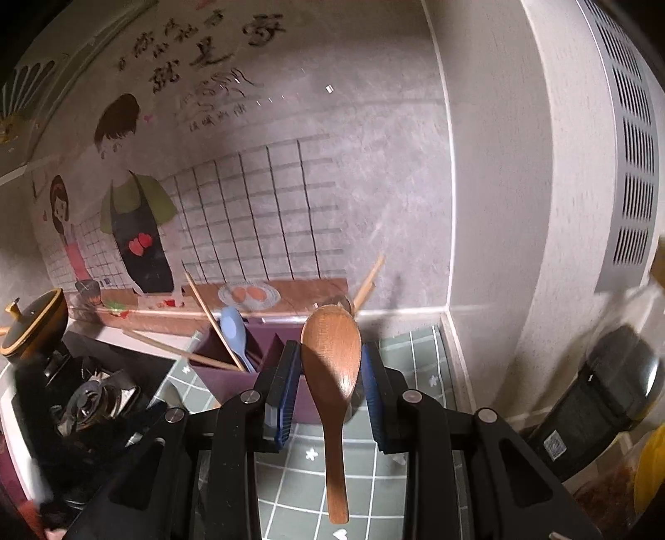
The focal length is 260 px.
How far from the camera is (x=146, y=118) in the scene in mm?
266

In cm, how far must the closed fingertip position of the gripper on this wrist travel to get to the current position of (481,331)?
17.2

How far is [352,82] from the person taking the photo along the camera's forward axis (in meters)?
0.229

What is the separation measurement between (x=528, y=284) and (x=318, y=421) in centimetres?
26.4

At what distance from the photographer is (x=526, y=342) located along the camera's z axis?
0.450 ft

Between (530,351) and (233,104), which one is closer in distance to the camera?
(530,351)

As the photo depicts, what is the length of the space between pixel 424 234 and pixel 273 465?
1.112ft

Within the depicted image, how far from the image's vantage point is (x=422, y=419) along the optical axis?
2.53 inches

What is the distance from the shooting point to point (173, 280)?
41.9 cm

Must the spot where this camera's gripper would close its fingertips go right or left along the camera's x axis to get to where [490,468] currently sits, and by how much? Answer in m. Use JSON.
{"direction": "right", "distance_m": 0.039}

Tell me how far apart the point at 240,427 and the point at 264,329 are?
0.254 meters

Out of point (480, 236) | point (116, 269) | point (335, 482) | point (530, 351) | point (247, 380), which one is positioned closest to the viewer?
point (335, 482)

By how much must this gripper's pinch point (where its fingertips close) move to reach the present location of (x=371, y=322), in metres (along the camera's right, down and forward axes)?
(0.059, 0.024, 0.253)

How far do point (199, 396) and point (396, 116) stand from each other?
47.4 centimetres

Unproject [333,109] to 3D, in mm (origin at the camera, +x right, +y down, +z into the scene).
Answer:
(2, -202, 250)

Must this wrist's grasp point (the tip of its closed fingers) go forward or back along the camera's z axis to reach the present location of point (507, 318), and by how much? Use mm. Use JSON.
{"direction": "forward", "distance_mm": 32}

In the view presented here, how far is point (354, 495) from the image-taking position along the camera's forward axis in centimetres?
19.6

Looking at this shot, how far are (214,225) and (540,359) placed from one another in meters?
0.421

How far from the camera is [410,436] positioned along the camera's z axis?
0.212 ft

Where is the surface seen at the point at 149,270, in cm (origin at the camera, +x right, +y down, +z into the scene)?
(-36.7, -2.4, 42.0)

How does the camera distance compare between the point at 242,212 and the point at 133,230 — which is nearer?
the point at 242,212

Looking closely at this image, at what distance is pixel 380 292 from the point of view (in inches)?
14.37

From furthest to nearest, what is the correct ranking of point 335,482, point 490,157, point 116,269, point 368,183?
point 116,269 > point 368,183 > point 490,157 > point 335,482

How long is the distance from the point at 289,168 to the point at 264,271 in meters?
0.159

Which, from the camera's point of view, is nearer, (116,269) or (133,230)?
(133,230)

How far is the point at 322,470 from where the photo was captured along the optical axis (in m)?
0.228

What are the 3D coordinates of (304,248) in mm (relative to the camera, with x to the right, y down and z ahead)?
(-37, -47, 348)
